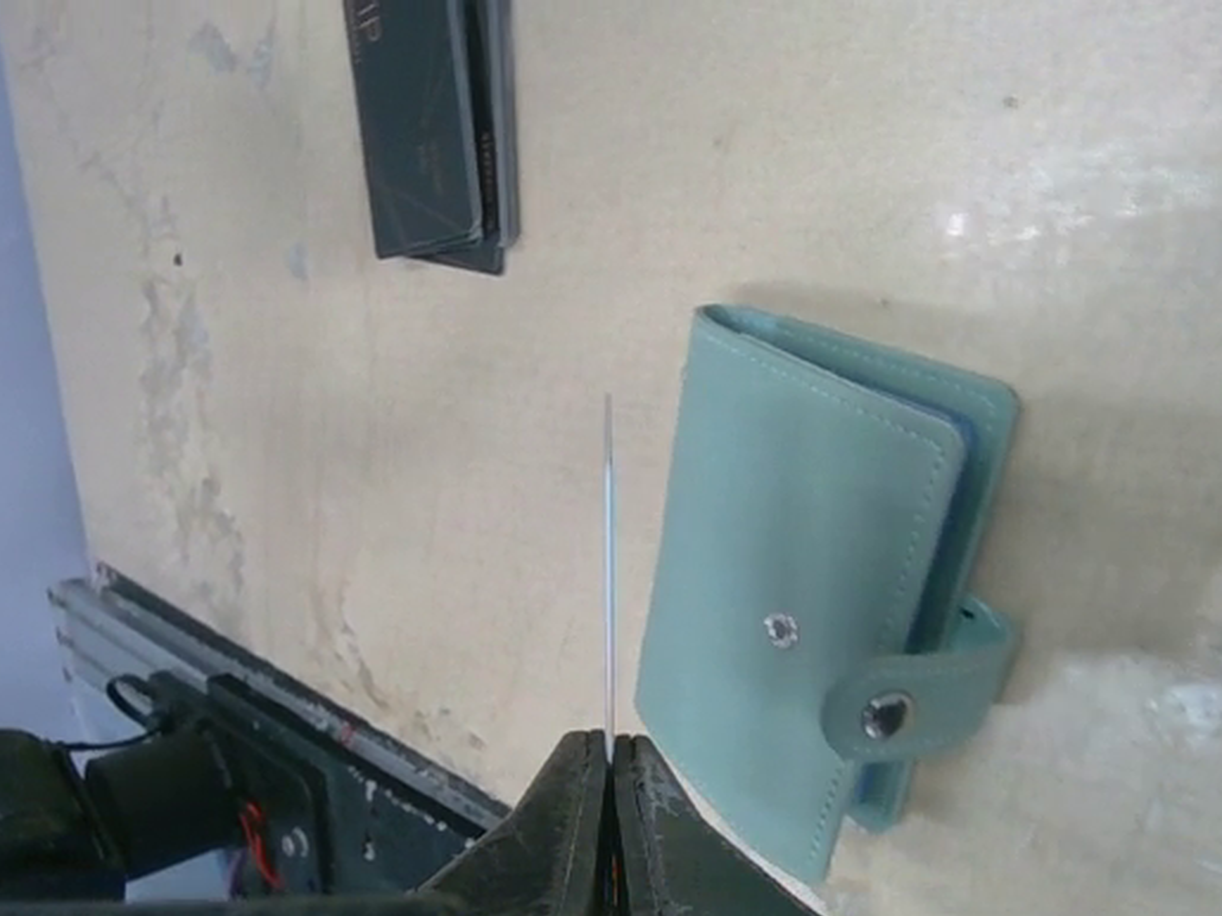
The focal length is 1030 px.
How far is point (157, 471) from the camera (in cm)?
53.8
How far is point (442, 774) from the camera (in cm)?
38.7
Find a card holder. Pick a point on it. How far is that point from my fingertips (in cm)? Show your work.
Where the fingertips would meet: at (613, 766), depth ≈ 14.8 cm
Card holder: at (855, 705), depth ≈ 17.8 cm
Forward = object depth − fingertip depth = 17.8 − 14.8 = 3.0 cm
Right of the fingertips ≈ 4.1 cm
Down from the fingertips ≈ -0.5 cm
Straight-line distance = √(forward² + right² + down²) = √(3.0² + 4.1² + (-0.5)²) = 5.1 cm
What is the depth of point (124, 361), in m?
0.54
